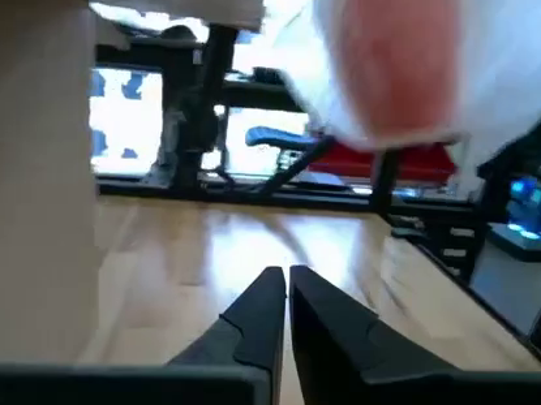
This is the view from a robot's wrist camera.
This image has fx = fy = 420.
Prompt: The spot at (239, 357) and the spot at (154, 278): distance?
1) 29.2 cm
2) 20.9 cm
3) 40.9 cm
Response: 3)

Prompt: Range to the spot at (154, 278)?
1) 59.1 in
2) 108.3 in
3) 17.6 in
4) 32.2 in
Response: 3)

